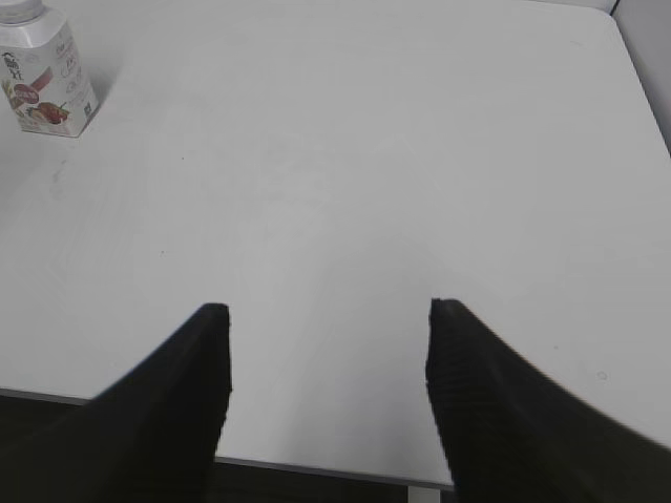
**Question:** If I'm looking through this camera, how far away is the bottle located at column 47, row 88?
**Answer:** 15 inches.

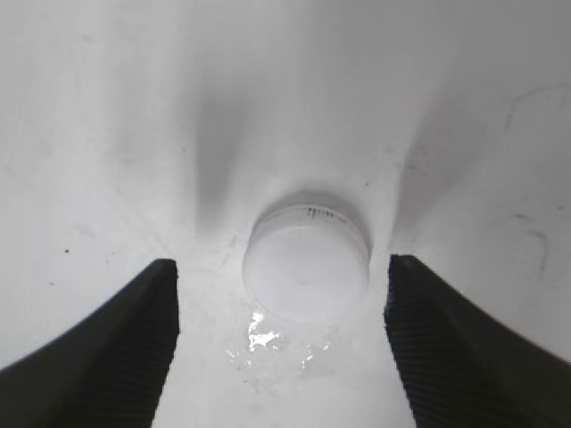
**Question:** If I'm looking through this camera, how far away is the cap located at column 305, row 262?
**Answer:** 5 inches.

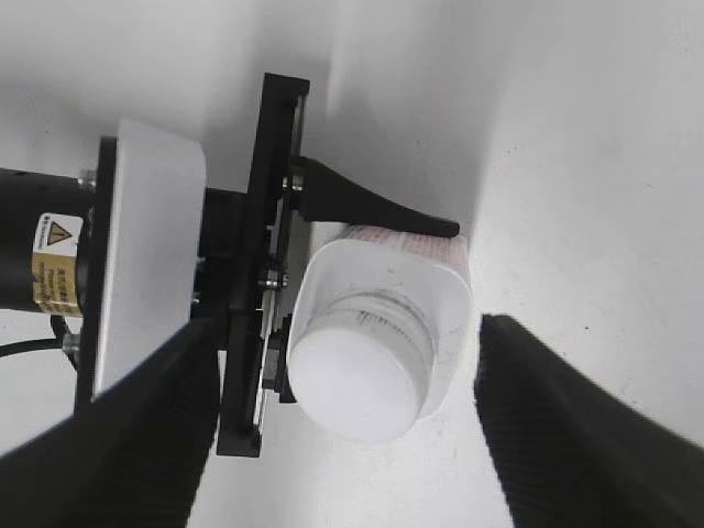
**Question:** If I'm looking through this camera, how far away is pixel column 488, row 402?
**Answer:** 4 inches.

